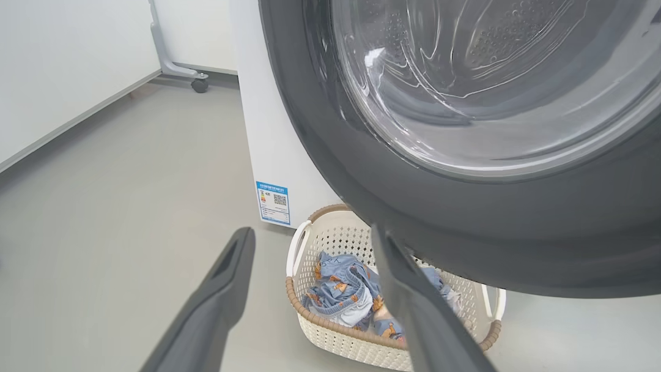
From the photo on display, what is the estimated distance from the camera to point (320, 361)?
47.9 centimetres

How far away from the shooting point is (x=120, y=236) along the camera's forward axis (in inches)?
24.24

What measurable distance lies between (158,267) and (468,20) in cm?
65.9

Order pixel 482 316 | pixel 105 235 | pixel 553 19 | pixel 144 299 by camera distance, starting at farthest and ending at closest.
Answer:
pixel 105 235
pixel 144 299
pixel 482 316
pixel 553 19

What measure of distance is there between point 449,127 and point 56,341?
703mm

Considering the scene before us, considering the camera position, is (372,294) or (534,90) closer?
(534,90)

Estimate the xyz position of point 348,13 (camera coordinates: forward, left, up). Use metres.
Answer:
(0.370, -0.023, 0.215)

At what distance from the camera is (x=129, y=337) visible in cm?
47.4

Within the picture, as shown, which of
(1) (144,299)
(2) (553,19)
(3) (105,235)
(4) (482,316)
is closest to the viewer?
(2) (553,19)

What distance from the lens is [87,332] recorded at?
47.1 cm

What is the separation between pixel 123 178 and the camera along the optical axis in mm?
744

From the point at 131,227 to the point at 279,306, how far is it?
37.9 centimetres

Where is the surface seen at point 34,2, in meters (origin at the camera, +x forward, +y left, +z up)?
(0.612, 0.694, 0.432)

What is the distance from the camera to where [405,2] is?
1.235ft

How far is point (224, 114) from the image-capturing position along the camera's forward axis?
98.9cm

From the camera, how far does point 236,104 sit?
1.041m

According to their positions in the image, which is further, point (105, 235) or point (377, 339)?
point (105, 235)

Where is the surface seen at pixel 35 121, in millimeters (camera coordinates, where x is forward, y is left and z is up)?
(679, 741, 161)

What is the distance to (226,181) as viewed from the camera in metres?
0.763

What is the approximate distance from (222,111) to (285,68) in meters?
0.717

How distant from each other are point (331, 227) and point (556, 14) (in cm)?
42.7

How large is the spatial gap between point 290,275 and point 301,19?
1.090 ft

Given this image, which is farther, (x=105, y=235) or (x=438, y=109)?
(x=105, y=235)
